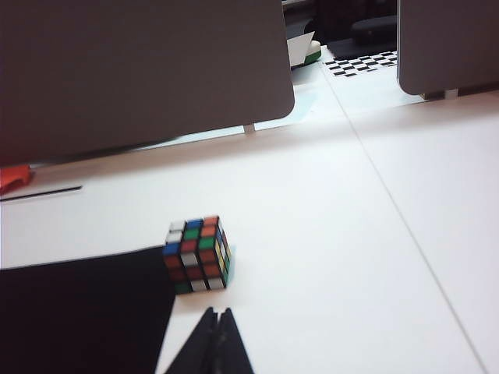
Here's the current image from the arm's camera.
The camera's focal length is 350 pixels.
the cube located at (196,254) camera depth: 35.8 cm
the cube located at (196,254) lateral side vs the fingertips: left
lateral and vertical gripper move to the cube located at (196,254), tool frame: left 5.3 cm, then down 16.4 cm
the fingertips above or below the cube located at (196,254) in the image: below
